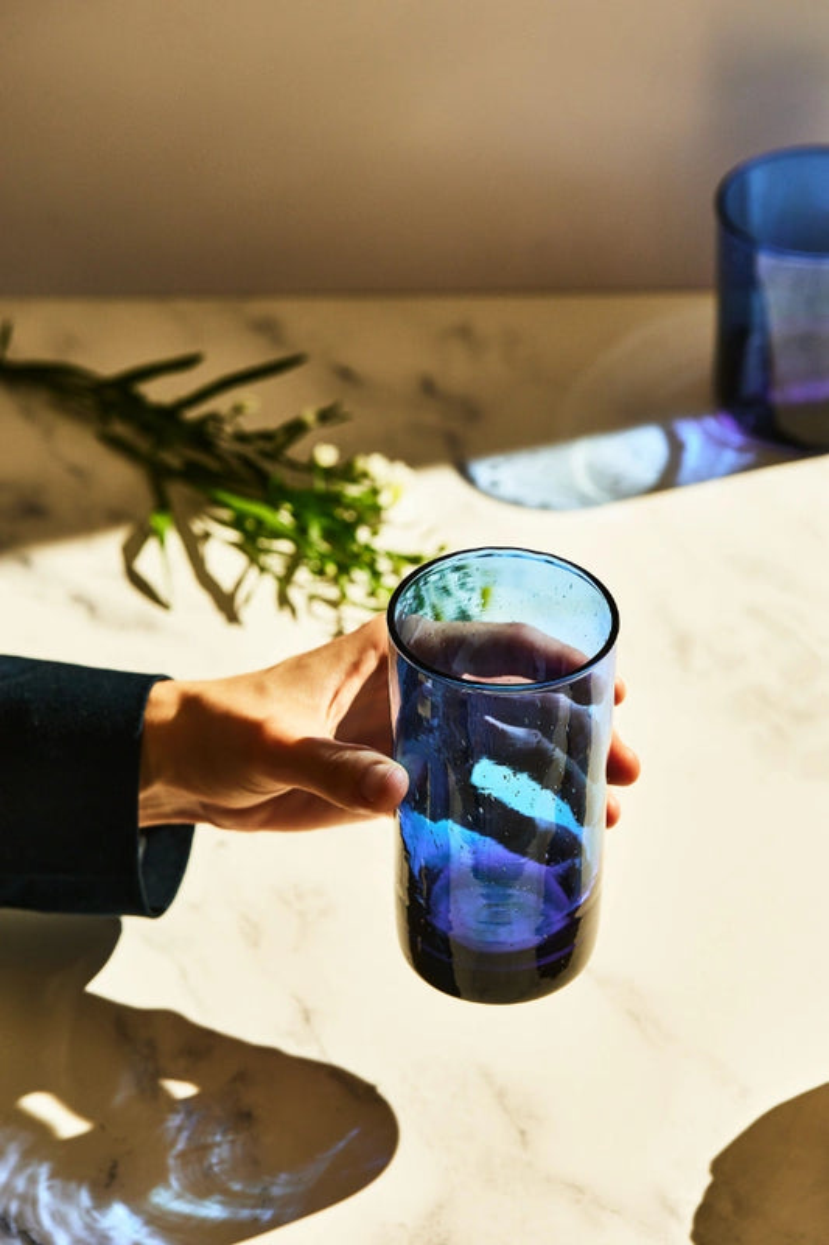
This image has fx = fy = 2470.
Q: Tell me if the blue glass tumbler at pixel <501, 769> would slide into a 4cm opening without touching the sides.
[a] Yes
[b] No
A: b
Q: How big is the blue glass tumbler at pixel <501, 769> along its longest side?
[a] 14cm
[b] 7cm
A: a
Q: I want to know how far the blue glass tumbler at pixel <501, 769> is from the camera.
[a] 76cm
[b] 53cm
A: a
